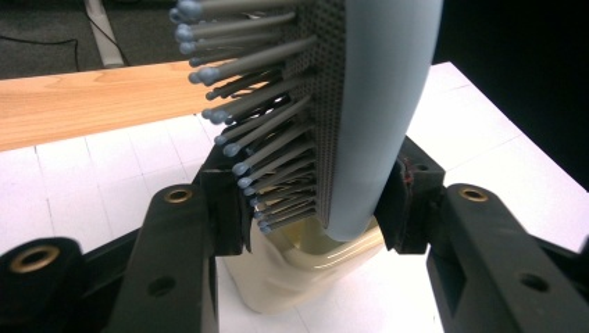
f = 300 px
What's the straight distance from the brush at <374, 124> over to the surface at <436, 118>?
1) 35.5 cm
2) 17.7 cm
1
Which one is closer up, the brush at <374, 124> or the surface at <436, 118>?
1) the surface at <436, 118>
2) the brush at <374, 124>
2
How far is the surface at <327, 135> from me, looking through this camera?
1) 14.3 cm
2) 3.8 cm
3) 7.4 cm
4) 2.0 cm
3
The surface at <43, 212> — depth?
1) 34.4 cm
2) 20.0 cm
2
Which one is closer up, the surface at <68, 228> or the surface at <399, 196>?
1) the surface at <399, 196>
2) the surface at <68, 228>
1
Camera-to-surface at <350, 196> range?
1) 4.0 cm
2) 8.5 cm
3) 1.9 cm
2
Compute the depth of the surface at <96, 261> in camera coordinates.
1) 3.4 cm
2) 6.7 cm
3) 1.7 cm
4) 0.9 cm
2
